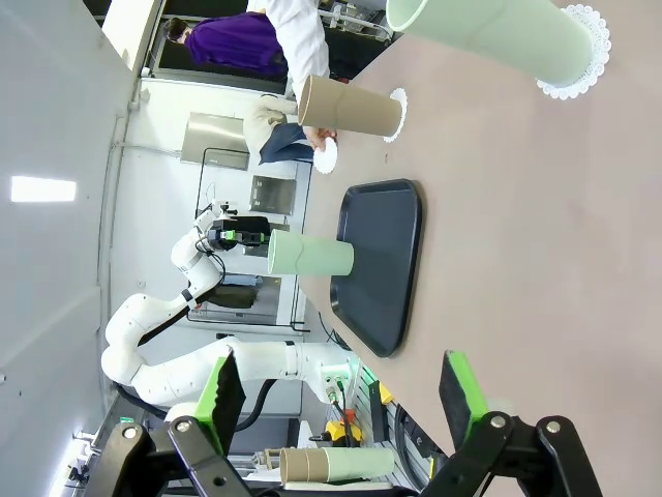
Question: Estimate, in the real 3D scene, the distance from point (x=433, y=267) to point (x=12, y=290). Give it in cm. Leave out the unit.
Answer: 267.1

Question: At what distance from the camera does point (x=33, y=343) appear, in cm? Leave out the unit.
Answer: 212.4

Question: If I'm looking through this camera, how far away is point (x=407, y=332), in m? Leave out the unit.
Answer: 0.501

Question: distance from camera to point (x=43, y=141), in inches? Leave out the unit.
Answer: 78.9

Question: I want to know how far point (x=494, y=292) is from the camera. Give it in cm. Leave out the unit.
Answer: 34.1

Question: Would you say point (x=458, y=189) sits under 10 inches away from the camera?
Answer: No

